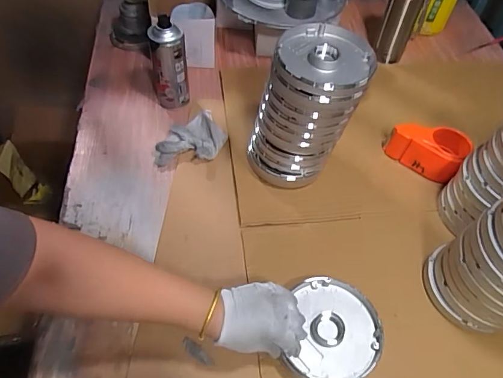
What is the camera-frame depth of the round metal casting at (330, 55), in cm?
55.0
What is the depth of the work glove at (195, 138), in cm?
73.4
